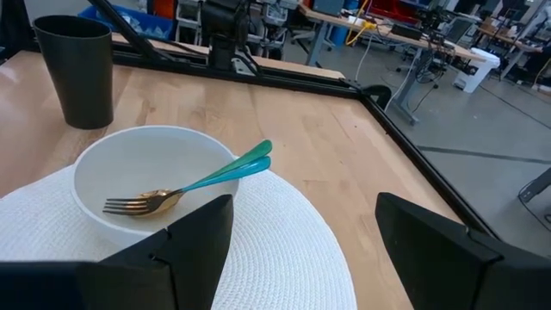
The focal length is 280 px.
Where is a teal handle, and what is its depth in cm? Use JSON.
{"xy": [259, 164], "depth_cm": 28.2}
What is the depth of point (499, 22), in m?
4.734
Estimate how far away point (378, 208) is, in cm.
10.6
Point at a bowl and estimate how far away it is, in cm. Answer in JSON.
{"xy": [148, 158], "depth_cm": 31.5}
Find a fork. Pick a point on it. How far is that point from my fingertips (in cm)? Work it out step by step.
Where the fingertips would meet: pixel (303, 204), depth ≈ 10.9 cm
Fork: pixel (144, 206), depth ≈ 28.8 cm
Ahead = object depth - fingertip depth = 28.8 - 10.9 = 17.9 cm
Right of the fingertips ≈ -14.8 cm
Down from the fingertips ≈ 3.3 cm
Straight-line distance = √(ahead² + right² + down²) = √(17.9² + (-14.8)² + 3.3²) = 23.5 cm
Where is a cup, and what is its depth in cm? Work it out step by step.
Position in the image: (77, 73)
Opposite edges: (71, 17), (77, 128)
Apparent span = √((77 - 71)² + (128 - 17)²) = 111 px
True span ≈ 14.1 cm
Depth = focal length × true span / apparent span = 280 × 14.1 / 111 = 35.6 cm
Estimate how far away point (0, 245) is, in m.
0.241
